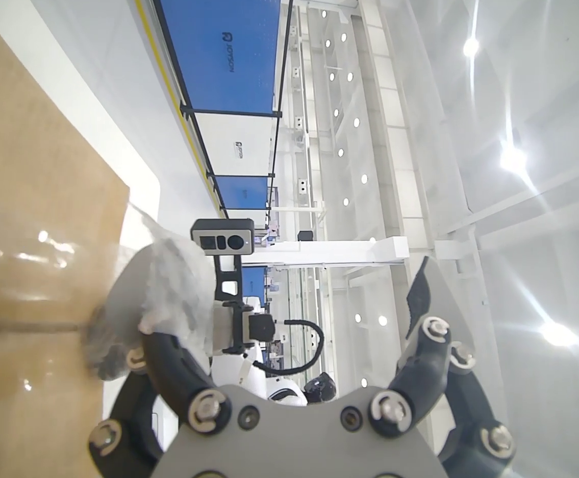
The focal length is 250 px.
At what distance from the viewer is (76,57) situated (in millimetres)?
1182

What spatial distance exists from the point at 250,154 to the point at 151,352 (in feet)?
11.983

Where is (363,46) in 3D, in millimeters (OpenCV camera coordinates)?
(1968, -5150, 6349)

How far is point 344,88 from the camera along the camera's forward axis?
270.40 inches

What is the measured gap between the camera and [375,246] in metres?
5.256

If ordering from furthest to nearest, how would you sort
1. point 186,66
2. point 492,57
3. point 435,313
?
1. point 492,57
2. point 186,66
3. point 435,313

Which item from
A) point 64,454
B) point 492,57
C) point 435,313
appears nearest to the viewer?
point 435,313

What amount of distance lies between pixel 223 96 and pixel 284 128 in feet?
14.895

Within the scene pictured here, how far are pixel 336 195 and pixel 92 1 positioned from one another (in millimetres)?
6131

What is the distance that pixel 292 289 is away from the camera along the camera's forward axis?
742.6cm

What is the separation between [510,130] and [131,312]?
16.464ft

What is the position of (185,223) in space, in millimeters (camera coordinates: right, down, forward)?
(-1269, -187, 3021)

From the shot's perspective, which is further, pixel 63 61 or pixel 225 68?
pixel 225 68

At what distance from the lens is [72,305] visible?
0.496ft

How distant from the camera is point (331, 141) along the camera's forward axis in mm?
7083

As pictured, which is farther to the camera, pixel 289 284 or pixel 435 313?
pixel 289 284

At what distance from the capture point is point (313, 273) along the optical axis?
726.2 centimetres

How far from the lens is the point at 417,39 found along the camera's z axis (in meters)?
4.958

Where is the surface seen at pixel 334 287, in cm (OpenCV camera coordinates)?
(127.5, 137.9, 678.6)

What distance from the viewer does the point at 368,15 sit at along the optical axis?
5.772m

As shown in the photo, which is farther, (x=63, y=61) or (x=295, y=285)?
(x=295, y=285)

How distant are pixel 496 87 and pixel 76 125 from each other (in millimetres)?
5254

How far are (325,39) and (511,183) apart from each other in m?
6.791
